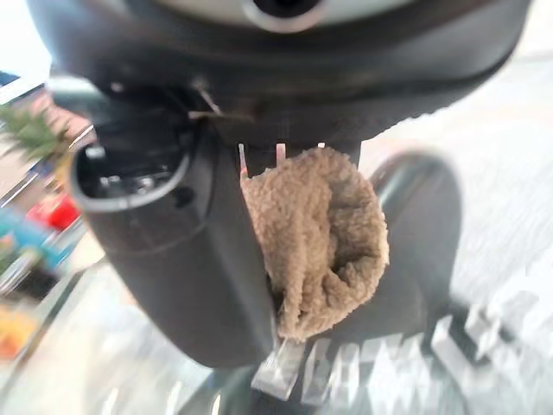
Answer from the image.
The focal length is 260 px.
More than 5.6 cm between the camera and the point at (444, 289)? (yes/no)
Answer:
Yes
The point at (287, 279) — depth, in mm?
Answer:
85 mm
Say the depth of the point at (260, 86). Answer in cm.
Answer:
5.1 cm
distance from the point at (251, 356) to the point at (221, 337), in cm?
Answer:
1.4 cm
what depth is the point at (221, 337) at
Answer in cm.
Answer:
7.8 cm
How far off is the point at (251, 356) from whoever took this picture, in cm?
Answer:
8.4 cm
